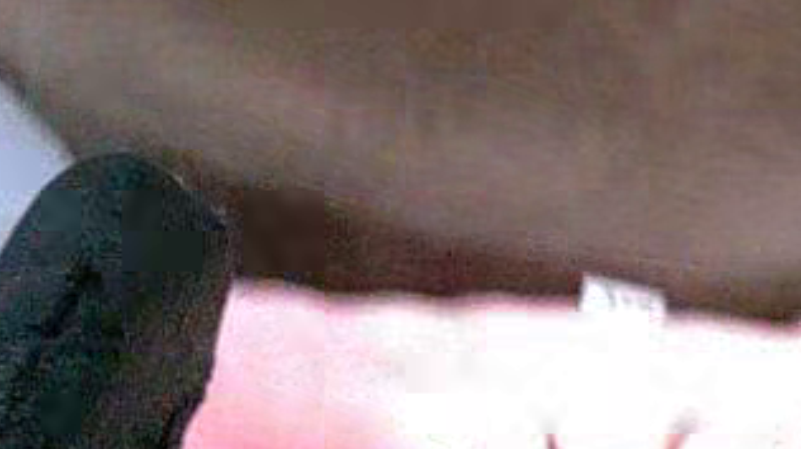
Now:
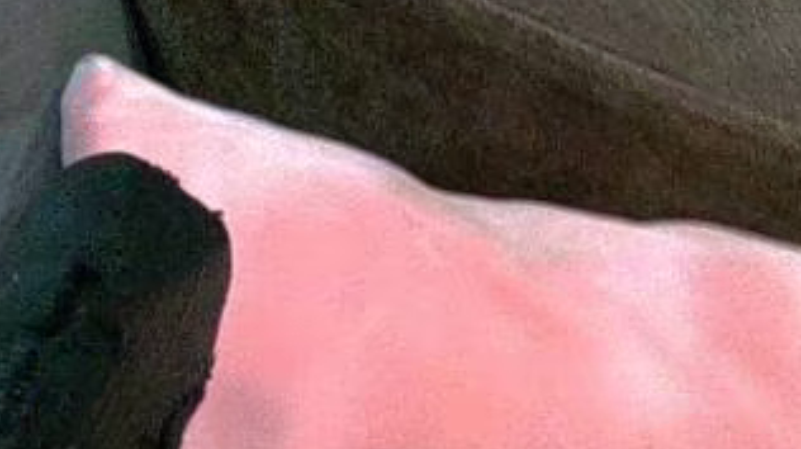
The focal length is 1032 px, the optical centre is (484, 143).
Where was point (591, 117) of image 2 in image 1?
[425, 255]
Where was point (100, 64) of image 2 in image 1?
hidden
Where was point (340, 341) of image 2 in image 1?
[314, 412]
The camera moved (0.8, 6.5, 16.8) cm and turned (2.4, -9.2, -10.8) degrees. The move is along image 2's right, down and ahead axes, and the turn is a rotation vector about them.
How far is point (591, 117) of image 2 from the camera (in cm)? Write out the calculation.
Match in image 1: (425, 255)
Lens distortion: small
Corrected for the turn = (425, 255) rotated by (-2.4, 9.2, 10.8) degrees = (566, 302)
Parallax in y = 302 - 117 = 185 px
Pixels from centre = 302 - 143 = 159 px
Depth = (focal length * move down - pixels from centre * move ahead) / parallax = (1032 * 6.5 - 159 * 16.8) / 185 = (6708 - 2671.2) / 185 = 4036.8 / 185 = 21.8 cm
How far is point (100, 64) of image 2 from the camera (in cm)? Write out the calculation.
Match in image 1: hidden, so can't triangulate
Depth ~ 24.2 cm
